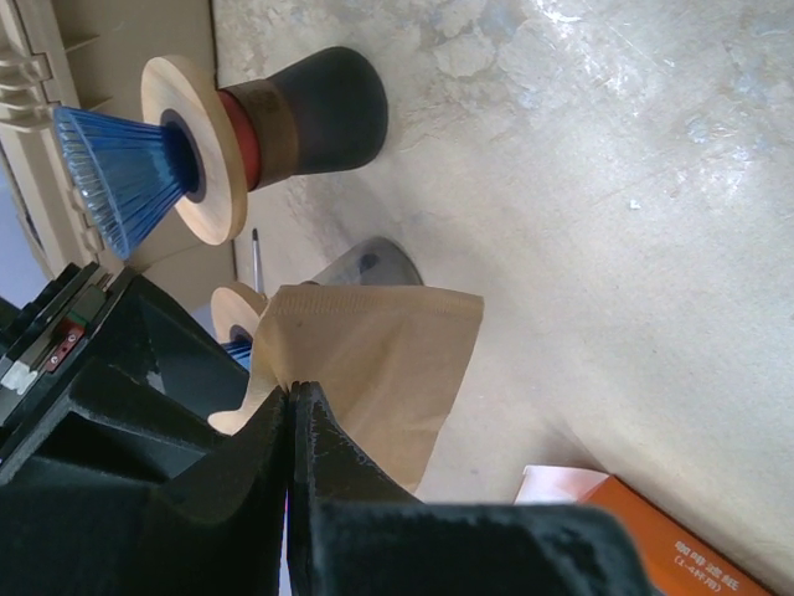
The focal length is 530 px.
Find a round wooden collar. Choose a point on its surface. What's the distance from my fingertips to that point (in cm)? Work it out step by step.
Where the fingertips would meet: at (299, 390), depth ≈ 14.8 cm
Round wooden collar: at (179, 93), depth ≈ 30.8 cm
Forward = object depth - fingertip depth = 30.8 - 14.8 = 16.0 cm
Right of the fingertips ≈ -7.9 cm
Down from the fingertips ≈ -14.5 cm
Total distance = √(forward² + right² + down²) = √(16.0² + (-7.9)² + (-14.5)²) = 23.0 cm
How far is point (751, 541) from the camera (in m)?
0.29
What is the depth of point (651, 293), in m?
0.28
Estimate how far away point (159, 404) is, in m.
0.17
